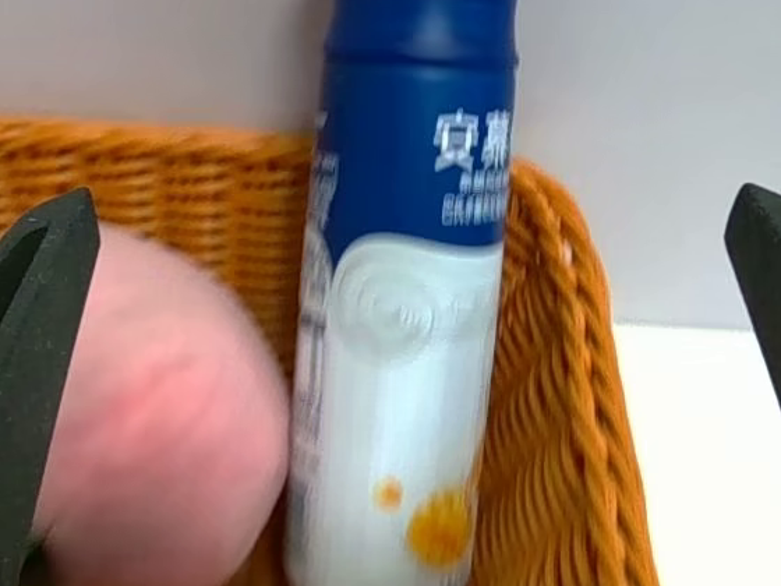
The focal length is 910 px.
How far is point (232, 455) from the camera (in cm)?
21.1
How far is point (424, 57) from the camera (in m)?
0.199
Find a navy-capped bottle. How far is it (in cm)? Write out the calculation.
Pixel: (400, 279)
Endpoints: (303, 265), (499, 278)
Size in pixels = sqrt((499 - 303)^2 + (278 - 265)^2) = 196 px
Actual size ≈ 4.7 cm
Distance from the camera = focal length * actual size / size in pixels = 910 * 4.7 / 196 = 21.8 cm
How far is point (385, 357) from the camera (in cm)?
21.1
